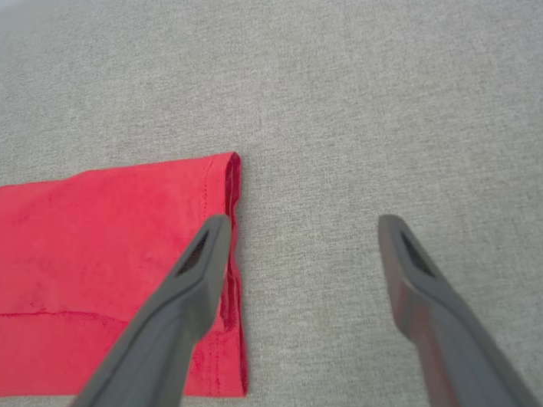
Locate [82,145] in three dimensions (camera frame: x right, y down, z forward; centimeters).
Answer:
(-14.2, -4.4, 29.3)

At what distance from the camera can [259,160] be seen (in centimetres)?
24.4

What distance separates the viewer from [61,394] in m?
0.233

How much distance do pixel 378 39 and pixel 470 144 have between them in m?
0.099

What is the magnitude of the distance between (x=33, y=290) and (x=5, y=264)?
0.116 ft

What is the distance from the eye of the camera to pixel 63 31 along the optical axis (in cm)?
36.8

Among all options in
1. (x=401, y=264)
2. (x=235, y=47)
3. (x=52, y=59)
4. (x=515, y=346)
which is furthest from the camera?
(x=52, y=59)

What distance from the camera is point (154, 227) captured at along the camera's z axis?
0.246 meters

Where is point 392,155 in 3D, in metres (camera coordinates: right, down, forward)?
(0.073, -0.029, 0.221)

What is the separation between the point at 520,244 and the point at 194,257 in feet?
0.586

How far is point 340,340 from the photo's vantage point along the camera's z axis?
20.0 cm

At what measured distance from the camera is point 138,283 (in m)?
0.237

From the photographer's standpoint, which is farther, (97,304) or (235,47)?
(235,47)

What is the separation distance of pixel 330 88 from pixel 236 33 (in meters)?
0.096

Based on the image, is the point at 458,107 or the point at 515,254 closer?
the point at 515,254

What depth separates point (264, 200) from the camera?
0.767 ft

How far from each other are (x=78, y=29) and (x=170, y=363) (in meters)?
0.383

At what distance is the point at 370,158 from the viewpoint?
224 millimetres

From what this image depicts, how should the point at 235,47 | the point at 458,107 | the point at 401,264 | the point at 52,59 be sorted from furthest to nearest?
the point at 52,59, the point at 235,47, the point at 458,107, the point at 401,264

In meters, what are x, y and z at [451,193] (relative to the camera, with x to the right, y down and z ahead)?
(0.102, -0.006, 0.205)

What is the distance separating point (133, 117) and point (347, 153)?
16.4cm

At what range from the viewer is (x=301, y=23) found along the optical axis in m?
0.279
